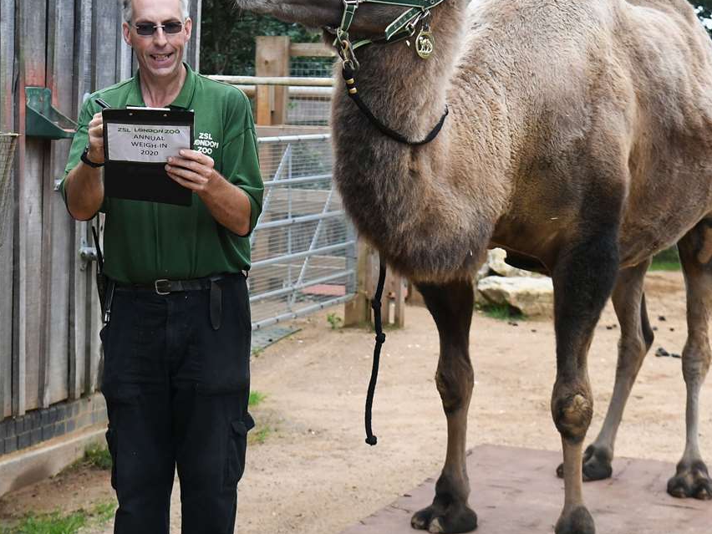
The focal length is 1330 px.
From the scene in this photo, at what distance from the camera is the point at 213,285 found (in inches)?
170

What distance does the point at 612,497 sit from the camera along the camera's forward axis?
6145 mm

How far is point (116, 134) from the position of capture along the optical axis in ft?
12.6

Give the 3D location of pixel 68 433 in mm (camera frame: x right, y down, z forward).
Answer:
(-1588, 919, 7229)

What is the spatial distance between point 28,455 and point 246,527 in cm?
128

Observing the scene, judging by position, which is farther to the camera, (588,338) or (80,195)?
(588,338)

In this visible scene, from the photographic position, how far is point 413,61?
14.6 ft

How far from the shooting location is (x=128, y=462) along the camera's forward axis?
4.37 metres

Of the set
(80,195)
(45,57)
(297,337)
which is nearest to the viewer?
(80,195)

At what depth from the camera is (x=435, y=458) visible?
803 cm

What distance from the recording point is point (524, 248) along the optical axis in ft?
17.5

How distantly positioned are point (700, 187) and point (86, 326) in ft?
10.8

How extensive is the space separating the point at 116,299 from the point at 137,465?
56 cm

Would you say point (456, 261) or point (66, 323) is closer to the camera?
point (456, 261)

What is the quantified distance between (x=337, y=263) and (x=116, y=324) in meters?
7.59

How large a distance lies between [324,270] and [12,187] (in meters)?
5.54

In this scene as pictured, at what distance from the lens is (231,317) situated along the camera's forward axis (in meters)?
4.37

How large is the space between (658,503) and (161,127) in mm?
3290

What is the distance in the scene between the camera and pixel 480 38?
5.15 m

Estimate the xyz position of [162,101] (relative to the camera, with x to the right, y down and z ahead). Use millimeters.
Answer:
(-630, -540, 4303)

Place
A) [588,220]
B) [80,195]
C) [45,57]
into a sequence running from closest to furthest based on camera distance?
[80,195]
[588,220]
[45,57]

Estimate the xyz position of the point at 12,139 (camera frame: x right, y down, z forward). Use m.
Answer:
(-1.66, -0.62, 6.34)

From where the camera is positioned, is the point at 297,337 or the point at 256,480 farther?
the point at 297,337
